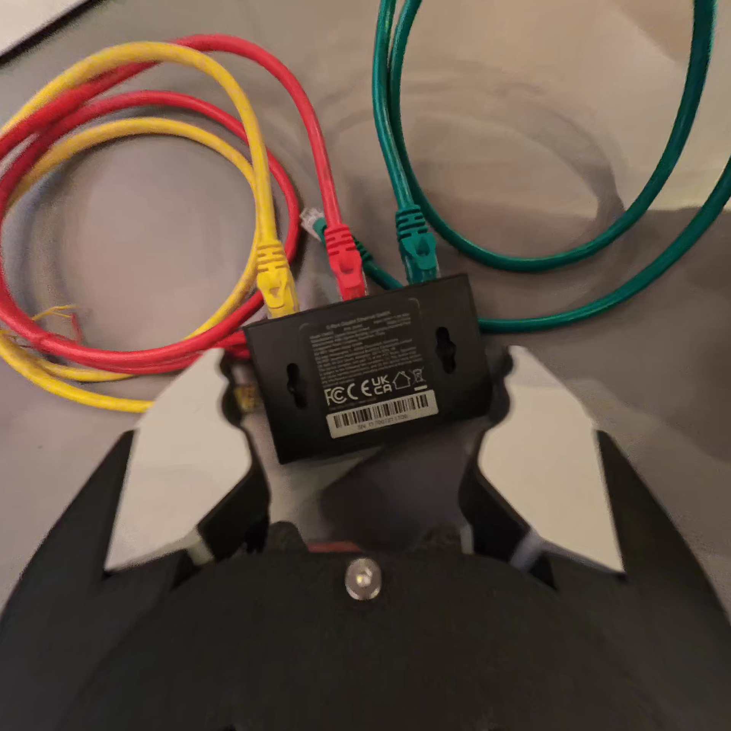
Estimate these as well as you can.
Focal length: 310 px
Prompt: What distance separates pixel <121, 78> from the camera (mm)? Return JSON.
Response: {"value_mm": 154}

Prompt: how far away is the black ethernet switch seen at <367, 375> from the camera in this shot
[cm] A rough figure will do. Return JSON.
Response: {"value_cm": 11}

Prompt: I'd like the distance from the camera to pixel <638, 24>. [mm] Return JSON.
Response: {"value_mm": 150}

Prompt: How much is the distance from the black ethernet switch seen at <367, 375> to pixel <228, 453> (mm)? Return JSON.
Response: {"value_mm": 53}

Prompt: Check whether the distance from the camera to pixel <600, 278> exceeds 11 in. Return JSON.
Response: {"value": false}

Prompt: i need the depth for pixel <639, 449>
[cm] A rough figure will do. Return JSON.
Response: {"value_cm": 13}

